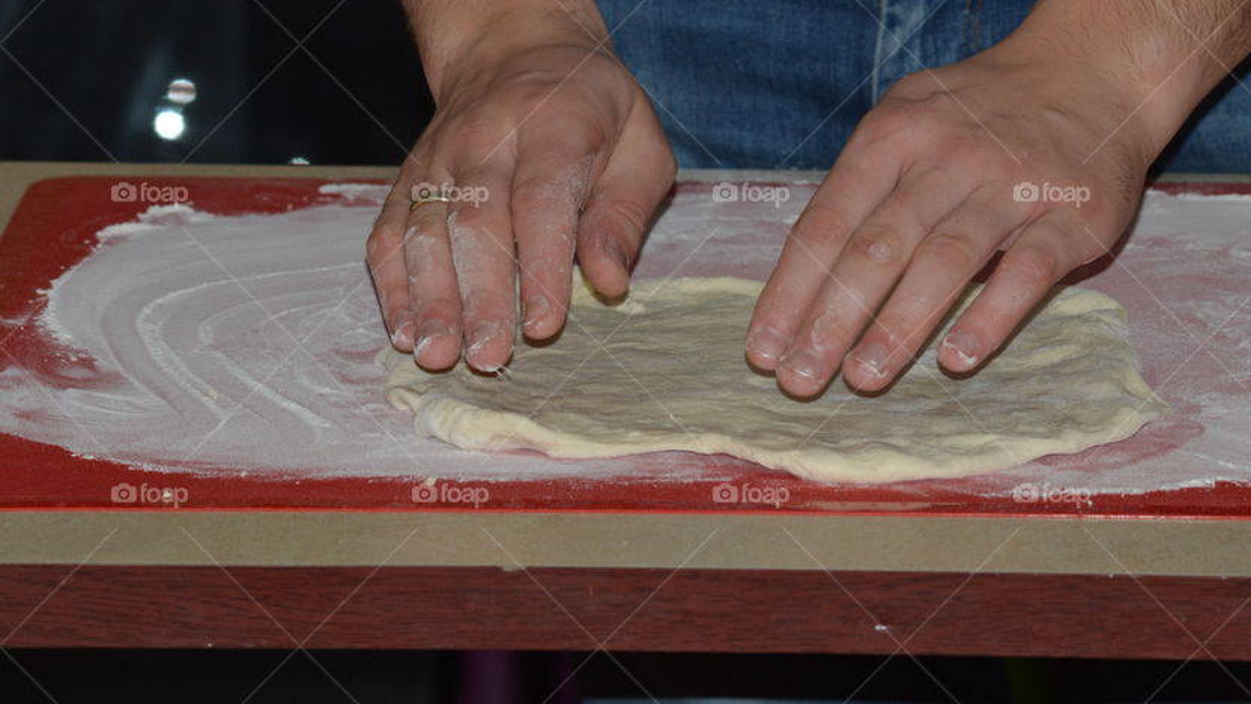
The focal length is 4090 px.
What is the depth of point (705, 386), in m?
1.421
